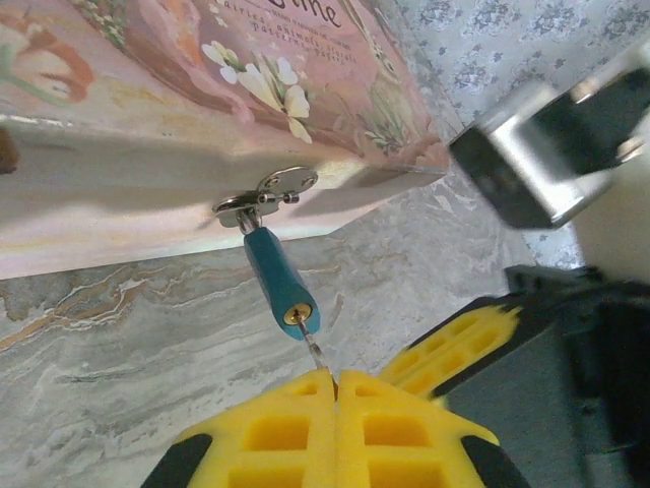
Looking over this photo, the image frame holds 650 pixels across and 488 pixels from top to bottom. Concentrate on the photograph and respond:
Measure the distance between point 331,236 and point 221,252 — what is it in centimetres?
8.8

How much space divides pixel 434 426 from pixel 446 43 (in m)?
0.66

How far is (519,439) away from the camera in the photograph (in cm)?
8.7

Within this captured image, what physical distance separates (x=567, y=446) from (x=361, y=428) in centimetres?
5.5

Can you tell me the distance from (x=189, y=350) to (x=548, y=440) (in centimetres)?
12.5

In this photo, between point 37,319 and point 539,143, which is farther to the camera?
point 37,319

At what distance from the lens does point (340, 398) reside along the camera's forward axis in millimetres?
76

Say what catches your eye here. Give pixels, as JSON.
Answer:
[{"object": "inserted silver metal key", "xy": [310, 347]}]

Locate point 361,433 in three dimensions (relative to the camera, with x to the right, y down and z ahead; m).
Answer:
(0.006, 0.031, 0.065)

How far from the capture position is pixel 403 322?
0.28 meters

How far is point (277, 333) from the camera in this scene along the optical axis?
0.635ft

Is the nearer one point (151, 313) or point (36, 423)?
point (36, 423)

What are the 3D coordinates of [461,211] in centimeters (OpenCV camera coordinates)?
(16.4, -3.8, 47.0)

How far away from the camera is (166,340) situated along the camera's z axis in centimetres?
15.2

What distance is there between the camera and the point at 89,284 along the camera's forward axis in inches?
5.49

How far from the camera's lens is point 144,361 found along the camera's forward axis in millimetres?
143

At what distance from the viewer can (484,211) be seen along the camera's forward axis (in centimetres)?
54.2

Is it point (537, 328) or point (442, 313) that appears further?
point (442, 313)
